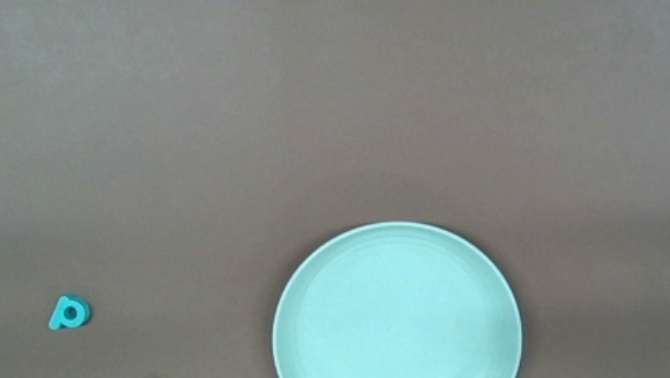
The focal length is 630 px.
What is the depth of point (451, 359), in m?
0.526
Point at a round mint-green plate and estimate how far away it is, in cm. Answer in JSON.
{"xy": [399, 319], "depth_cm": 52.0}
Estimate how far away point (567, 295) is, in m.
0.519
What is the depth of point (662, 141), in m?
0.494
